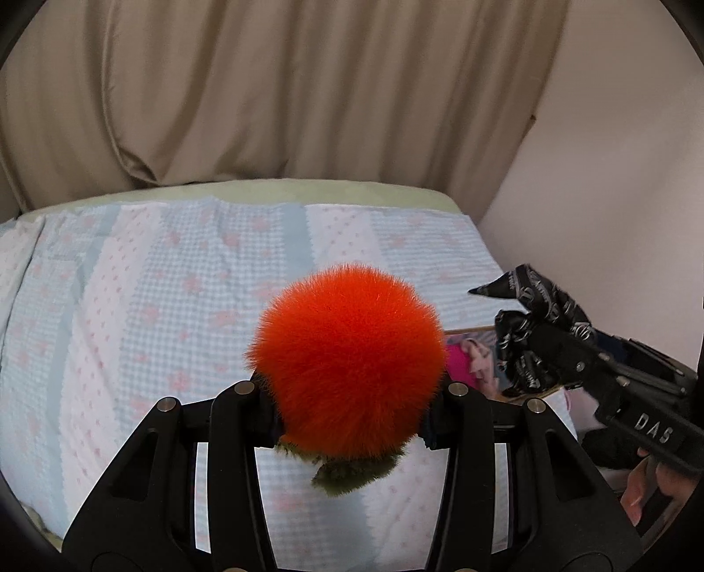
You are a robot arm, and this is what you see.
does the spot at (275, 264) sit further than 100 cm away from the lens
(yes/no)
No.
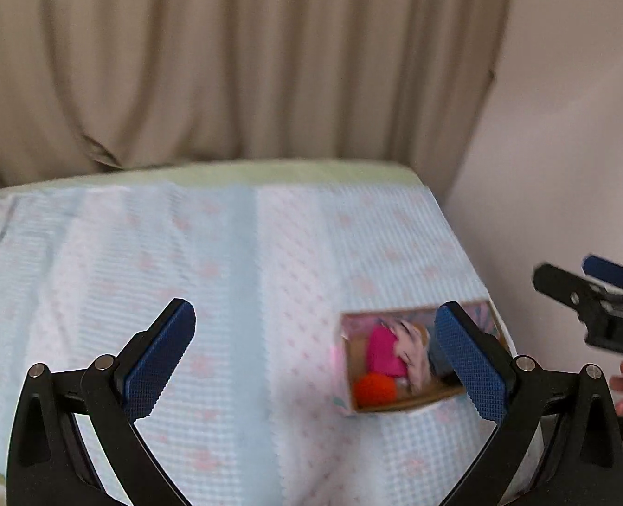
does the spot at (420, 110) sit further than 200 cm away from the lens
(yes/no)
No.
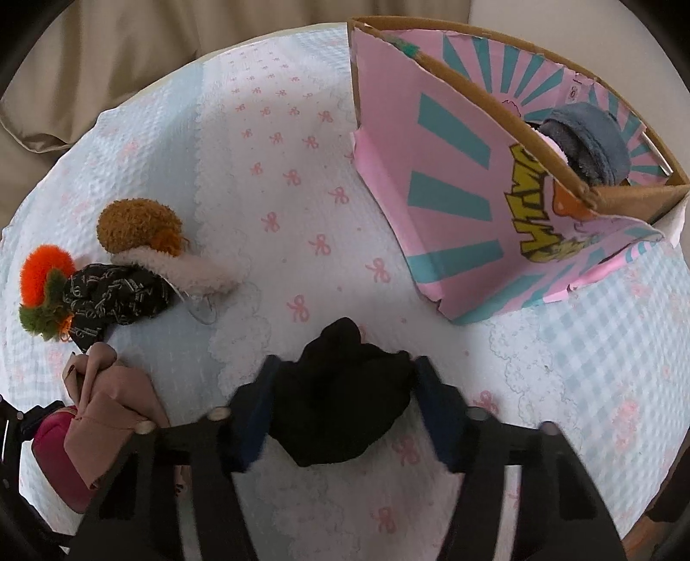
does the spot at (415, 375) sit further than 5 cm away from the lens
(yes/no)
Yes.
